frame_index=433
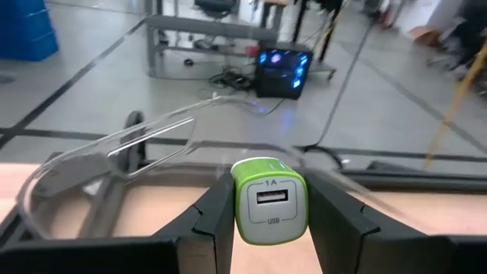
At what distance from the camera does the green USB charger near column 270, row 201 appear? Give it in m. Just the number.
0.09
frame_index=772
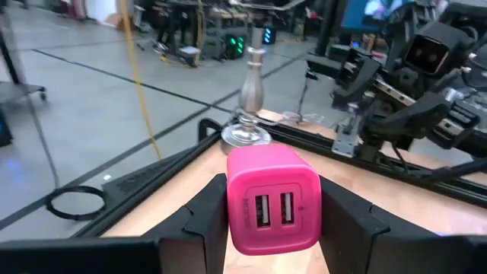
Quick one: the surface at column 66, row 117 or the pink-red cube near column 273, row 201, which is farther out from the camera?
surface at column 66, row 117
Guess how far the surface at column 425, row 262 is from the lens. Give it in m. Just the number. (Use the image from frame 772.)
0.04
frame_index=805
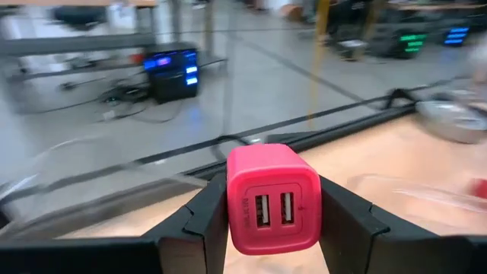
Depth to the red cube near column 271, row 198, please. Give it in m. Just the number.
0.08
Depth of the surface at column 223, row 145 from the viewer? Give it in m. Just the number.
1.74
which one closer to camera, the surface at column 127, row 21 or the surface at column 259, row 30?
surface at column 127, row 21
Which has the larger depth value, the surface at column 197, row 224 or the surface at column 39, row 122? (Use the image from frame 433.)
surface at column 39, row 122
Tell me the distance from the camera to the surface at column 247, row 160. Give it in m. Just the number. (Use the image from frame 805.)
0.09
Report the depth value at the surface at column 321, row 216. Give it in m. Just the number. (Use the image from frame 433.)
0.08
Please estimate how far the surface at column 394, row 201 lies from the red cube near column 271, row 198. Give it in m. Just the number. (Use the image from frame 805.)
0.33
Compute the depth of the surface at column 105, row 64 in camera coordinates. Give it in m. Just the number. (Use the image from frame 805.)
2.34
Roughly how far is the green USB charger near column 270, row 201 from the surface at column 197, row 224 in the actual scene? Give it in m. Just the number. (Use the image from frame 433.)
0.04
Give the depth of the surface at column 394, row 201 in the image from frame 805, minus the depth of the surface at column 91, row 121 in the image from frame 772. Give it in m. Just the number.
-1.91
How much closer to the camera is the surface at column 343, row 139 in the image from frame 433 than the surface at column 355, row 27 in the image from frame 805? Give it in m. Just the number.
2.13
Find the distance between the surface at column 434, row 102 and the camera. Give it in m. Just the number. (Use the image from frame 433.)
2.88
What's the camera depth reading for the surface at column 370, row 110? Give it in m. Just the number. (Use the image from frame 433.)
2.47
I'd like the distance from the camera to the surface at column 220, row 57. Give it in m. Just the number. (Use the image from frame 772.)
4.56
